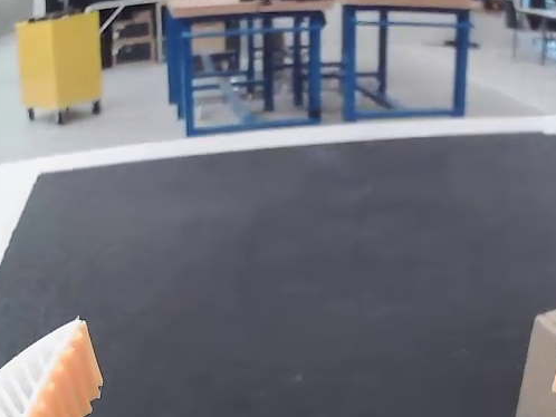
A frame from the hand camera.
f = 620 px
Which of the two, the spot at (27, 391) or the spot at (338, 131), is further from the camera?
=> the spot at (338, 131)
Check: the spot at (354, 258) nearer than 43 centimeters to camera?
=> no
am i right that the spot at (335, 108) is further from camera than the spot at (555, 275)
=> yes
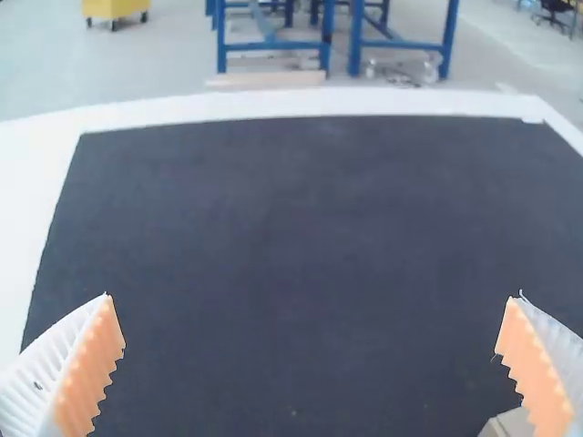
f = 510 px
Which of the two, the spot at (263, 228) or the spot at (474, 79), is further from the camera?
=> the spot at (474, 79)
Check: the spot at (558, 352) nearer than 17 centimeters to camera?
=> yes
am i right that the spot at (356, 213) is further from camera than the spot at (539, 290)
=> yes
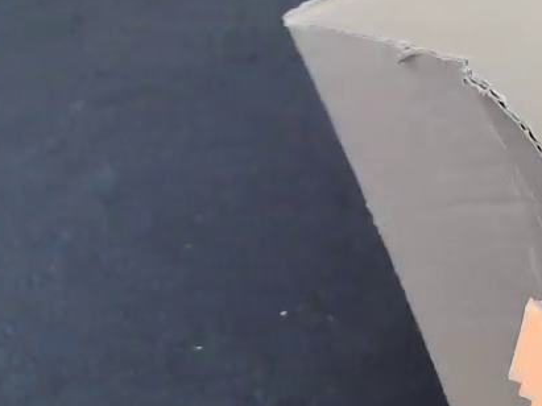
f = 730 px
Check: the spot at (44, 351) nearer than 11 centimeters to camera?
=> no
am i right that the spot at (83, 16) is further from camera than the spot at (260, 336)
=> yes
